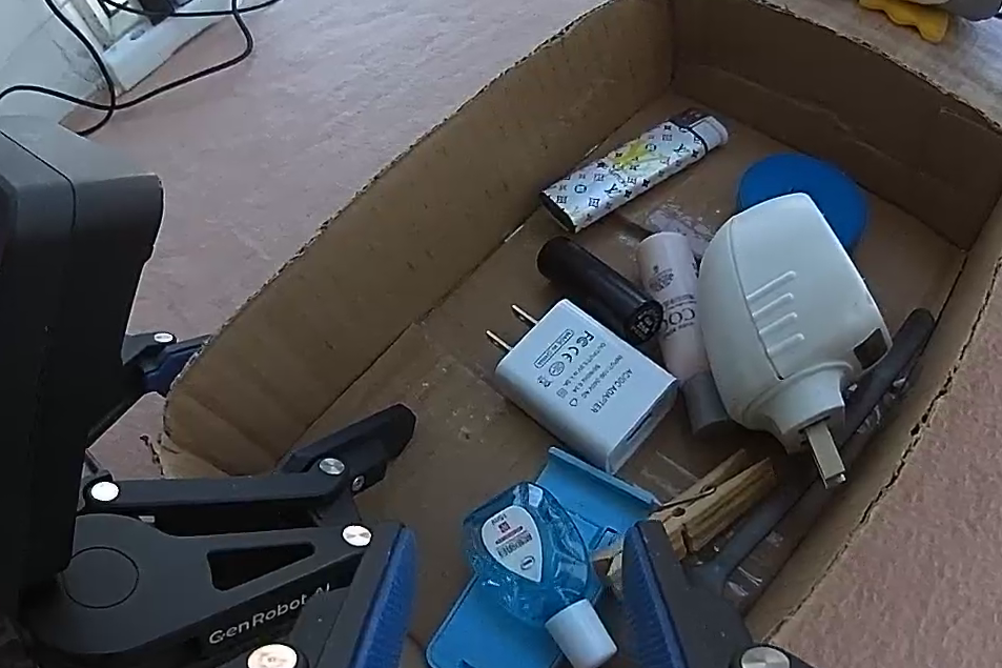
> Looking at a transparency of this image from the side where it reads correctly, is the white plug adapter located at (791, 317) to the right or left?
Right.
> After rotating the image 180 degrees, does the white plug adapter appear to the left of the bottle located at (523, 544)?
Yes.
